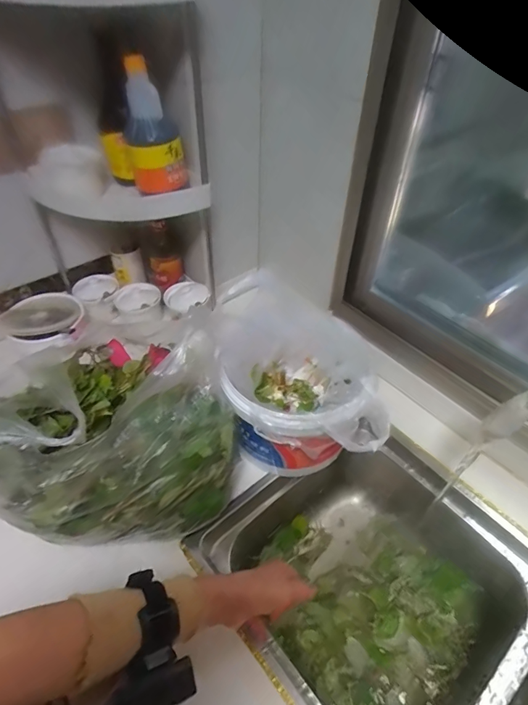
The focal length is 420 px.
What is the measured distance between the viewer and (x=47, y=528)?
0.46m

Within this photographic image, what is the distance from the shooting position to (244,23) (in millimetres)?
648

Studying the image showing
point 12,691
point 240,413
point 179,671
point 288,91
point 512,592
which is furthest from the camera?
point 288,91

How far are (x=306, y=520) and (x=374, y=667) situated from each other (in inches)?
9.57

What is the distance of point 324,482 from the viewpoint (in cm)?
82.7

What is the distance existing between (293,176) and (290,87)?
7.11 inches

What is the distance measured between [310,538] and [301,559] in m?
0.04

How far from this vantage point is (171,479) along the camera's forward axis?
1.691 feet

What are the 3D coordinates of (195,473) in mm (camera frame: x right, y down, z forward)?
(-88, 154, 536)

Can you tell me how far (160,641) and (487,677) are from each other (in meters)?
0.44

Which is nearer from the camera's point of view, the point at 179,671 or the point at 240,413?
the point at 179,671

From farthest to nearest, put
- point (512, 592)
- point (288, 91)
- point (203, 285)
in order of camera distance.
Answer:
point (203, 285) → point (288, 91) → point (512, 592)

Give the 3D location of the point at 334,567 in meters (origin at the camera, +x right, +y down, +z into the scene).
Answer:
(0.126, 0.383, 0.750)

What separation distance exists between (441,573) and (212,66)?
902 mm

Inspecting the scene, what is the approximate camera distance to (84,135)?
3.013 feet

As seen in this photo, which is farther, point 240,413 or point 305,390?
point 305,390

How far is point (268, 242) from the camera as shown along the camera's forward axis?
1019 millimetres

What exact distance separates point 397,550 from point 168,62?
0.91 m

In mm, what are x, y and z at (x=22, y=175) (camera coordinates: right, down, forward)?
(-424, -311, 739)

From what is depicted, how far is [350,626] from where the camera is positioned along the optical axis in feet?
2.22

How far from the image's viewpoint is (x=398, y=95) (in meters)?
0.60

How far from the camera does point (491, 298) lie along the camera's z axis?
1.04 meters

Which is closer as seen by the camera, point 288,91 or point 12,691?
point 12,691
